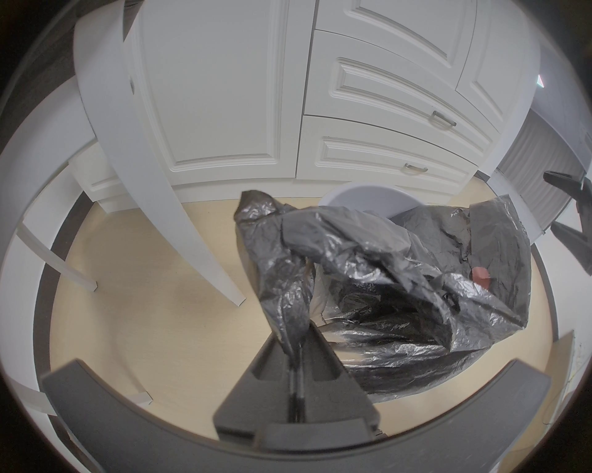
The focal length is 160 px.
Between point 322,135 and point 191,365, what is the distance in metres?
0.59

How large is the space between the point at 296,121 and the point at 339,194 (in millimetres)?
252

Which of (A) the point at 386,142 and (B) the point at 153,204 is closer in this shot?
(B) the point at 153,204

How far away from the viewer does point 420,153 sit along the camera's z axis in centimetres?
38.9

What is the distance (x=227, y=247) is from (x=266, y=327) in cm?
22.2

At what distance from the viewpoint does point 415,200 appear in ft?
0.64

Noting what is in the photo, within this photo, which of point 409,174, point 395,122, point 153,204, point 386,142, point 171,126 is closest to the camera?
point 153,204

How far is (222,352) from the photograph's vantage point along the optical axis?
0.26 m

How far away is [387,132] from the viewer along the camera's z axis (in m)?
0.34

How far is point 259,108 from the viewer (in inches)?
10.95

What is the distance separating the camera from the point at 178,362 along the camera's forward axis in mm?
229

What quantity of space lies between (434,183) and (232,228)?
762 mm

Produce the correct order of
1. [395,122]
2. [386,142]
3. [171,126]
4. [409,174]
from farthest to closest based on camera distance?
1. [409,174]
2. [386,142]
3. [395,122]
4. [171,126]

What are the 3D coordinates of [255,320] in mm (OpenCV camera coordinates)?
(-84, 175, 308)

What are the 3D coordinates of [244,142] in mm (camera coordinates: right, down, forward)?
(-123, -227, 339)

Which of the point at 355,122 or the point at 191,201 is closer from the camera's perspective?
the point at 355,122

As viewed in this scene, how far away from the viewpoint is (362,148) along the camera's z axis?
38.1cm

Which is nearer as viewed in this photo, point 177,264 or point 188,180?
point 177,264

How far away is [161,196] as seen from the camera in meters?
0.09

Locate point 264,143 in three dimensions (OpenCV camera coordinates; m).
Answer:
(-0.075, -0.227, 0.349)

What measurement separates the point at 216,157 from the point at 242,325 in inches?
15.90

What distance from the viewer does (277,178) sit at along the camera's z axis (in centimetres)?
44.6

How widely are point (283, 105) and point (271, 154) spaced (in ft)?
0.41
